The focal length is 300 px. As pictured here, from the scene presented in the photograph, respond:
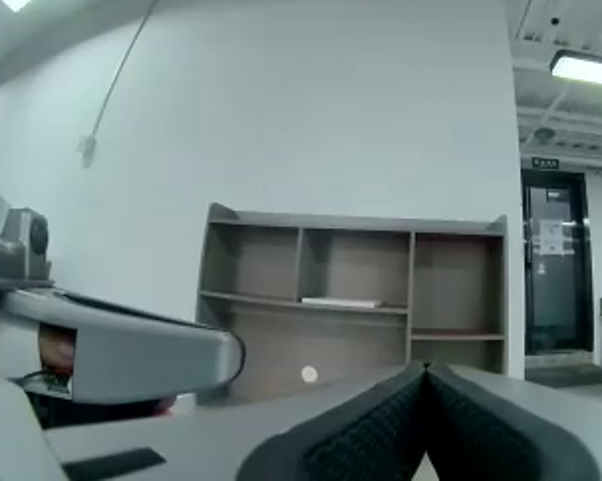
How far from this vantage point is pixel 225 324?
102.9 centimetres

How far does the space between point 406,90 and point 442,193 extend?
16.14 inches

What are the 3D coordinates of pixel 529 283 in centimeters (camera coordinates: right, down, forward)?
(266.3, 58.7, 287.1)

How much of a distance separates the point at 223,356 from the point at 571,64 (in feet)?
6.86

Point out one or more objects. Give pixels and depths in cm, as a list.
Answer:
- hutch [350, 285]: 91.4 cm

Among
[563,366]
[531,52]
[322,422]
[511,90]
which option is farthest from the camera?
[563,366]

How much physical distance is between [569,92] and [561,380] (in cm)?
311.6

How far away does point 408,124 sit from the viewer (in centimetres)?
91.3

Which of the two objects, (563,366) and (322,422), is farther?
(563,366)

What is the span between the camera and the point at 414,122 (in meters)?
0.91

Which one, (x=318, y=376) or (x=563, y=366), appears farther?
(x=563, y=366)

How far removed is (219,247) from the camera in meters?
1.01

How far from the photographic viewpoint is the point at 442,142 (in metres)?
0.86

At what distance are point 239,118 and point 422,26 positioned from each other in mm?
805

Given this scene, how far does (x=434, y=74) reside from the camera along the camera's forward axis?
911 millimetres

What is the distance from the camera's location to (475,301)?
0.77 metres

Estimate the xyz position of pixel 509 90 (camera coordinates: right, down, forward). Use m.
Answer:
(0.700, -0.549, 0.805)

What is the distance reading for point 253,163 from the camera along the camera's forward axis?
1.08 metres
